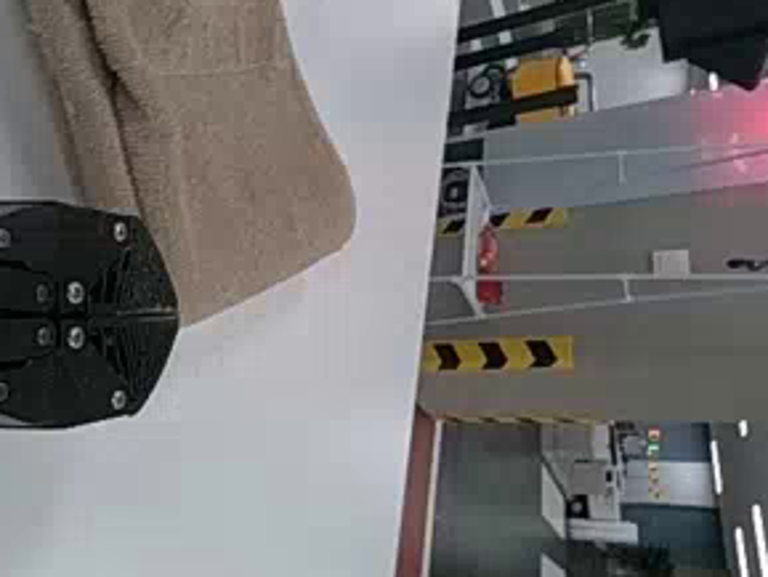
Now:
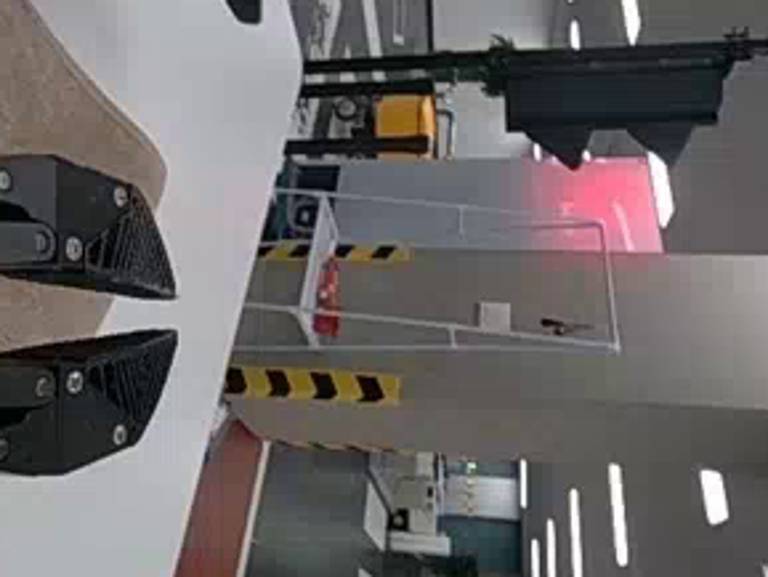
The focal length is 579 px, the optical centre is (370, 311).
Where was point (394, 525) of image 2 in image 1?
[572, 512]
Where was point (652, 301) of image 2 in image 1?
out of view
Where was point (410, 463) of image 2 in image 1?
[585, 445]
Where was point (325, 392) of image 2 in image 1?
[495, 361]
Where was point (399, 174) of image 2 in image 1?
[545, 132]
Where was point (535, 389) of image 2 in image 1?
[728, 336]
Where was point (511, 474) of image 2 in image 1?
[701, 457]
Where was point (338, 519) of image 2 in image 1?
[514, 502]
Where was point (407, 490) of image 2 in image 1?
[584, 475]
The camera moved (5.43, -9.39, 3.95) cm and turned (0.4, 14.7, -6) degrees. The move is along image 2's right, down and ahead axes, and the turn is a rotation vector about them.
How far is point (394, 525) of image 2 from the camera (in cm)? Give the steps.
Match in image 1: (572, 512)
Lens distortion: small
Corrected for the turn = (572, 512) rotated by (-0.4, -14.7, 6) degrees = (396, 518)
Disparity in y = 518 - 525 = -7 px, too small to triangulate
Depth: about 891.7 cm
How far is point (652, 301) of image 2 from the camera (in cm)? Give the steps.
Match in image 1: out of view, so can't triangulate
Depth: about 227.0 cm
